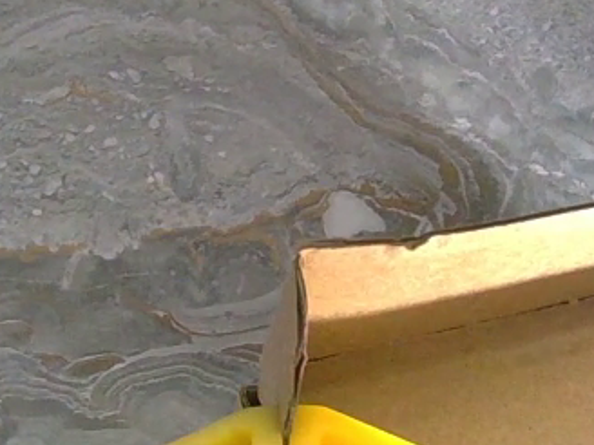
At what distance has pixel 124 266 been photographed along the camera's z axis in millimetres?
219

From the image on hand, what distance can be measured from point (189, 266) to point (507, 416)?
0.434 feet

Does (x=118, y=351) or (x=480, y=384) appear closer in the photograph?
(x=480, y=384)

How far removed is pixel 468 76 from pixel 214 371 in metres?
0.140

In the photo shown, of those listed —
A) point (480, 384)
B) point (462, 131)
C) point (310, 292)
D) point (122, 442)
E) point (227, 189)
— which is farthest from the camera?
point (462, 131)

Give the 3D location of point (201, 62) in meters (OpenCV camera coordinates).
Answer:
(-0.032, -0.054, 0.236)

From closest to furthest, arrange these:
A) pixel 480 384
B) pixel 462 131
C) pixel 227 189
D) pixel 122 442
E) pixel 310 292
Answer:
pixel 310 292 < pixel 480 384 < pixel 122 442 < pixel 227 189 < pixel 462 131

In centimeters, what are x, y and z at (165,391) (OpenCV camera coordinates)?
(-4.0, 5.1, 21.7)

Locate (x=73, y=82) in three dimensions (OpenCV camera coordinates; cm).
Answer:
(-7.2, -4.5, 22.3)

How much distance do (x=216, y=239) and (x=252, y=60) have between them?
0.063 m

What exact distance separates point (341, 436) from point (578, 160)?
21.9 centimetres

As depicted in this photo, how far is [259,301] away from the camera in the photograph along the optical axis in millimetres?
229

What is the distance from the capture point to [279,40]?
245 millimetres

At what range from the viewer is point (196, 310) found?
223 mm

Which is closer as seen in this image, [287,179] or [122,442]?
[122,442]

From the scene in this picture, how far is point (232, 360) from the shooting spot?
224 mm

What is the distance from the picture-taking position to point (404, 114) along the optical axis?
0.253 m

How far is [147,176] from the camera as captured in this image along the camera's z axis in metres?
0.225

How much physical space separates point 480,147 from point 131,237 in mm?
129

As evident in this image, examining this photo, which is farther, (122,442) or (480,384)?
(122,442)

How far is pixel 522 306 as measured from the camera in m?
0.120

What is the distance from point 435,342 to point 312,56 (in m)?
0.151

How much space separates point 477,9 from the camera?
0.883 ft
